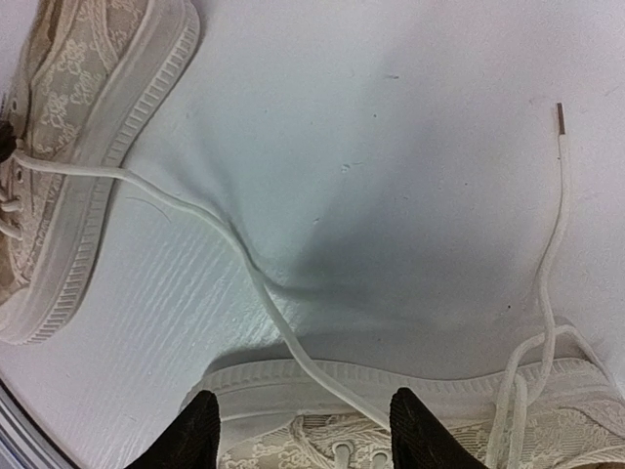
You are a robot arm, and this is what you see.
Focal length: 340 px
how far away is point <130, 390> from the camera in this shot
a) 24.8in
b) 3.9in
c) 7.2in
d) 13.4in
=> c
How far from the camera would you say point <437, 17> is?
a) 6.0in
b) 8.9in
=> a
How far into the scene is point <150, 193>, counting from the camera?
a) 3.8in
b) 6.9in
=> b
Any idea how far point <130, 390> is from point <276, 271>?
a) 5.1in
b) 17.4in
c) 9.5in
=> a
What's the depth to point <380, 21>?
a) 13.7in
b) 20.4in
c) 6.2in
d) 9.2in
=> c
